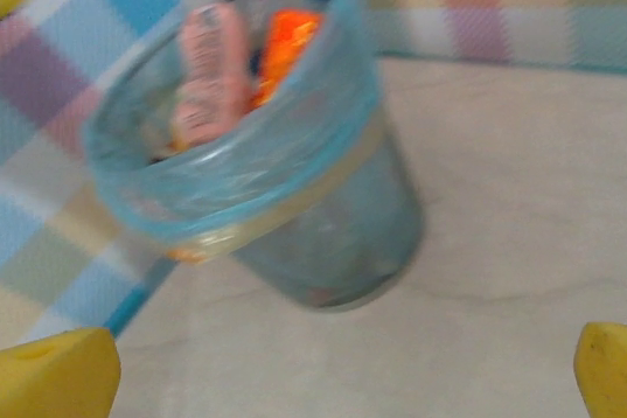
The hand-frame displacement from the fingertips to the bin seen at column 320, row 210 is 1.8 centimetres to the left, 13.2 centimetres down and 28.0 centimetres forward.
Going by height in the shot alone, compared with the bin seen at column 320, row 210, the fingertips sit lower.
